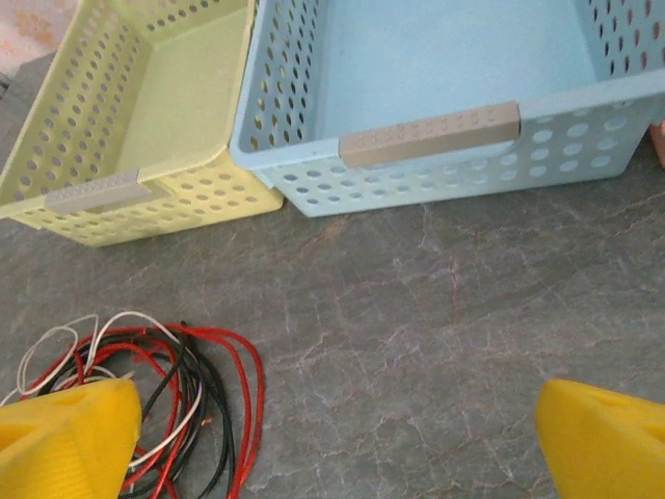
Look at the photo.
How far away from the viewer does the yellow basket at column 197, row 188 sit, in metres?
0.265 m

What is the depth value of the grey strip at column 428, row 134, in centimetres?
17.7 cm

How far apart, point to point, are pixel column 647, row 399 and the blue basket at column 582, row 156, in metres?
0.116 m

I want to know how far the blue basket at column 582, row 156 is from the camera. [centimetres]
20.3 cm

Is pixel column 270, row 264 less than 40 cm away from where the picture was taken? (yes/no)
yes

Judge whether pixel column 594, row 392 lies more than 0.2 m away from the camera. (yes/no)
no

